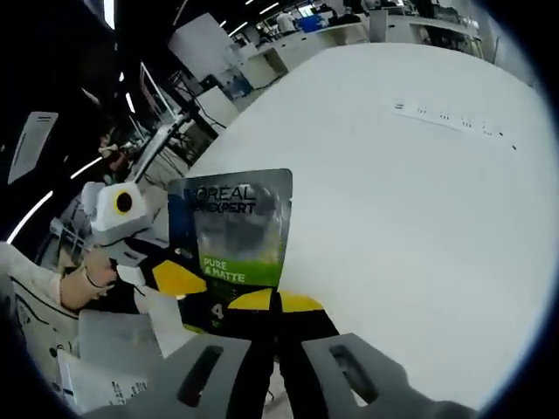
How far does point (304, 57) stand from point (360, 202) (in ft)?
8.456

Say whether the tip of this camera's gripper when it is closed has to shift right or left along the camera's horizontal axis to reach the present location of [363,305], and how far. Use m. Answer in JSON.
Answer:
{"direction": "right", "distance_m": 0.066}

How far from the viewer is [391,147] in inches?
7.90

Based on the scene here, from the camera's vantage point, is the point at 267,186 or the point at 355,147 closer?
the point at 267,186

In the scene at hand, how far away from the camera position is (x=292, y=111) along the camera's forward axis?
1.246ft

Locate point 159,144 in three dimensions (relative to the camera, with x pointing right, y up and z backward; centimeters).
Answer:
(-36.9, 20.7, -47.2)

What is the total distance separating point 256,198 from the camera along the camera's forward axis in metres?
0.124

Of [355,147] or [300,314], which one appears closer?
[300,314]

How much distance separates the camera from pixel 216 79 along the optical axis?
3.113 meters

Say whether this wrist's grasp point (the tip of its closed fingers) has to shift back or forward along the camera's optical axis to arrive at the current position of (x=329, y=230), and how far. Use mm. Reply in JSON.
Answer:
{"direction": "forward", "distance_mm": 67}

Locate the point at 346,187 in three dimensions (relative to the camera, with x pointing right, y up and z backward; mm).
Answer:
(83, 27, -210)

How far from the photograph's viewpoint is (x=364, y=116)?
0.837 feet

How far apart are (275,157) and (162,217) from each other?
370mm

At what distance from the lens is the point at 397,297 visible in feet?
0.405

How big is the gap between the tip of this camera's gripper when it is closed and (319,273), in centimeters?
5.8

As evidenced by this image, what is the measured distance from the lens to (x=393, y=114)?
0.736 feet

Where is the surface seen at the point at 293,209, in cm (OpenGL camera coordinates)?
(2.1, 0.0, -23.5)

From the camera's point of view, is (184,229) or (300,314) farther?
(184,229)

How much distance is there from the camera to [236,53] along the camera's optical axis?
239.2cm

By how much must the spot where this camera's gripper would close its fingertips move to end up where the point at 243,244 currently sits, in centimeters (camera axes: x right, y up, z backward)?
(-3.4, 3.1, 0.4)

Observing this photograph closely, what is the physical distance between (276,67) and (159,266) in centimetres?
377.2

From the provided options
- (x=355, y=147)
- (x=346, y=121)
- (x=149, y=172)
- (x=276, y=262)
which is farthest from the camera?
(x=149, y=172)

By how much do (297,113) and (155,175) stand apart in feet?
4.791

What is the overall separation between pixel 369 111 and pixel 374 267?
0.839ft

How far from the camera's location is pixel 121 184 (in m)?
0.151

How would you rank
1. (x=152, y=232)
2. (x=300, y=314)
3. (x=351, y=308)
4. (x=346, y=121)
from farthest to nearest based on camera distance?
1. (x=346, y=121)
2. (x=152, y=232)
3. (x=351, y=308)
4. (x=300, y=314)

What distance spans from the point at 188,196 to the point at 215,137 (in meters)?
0.689
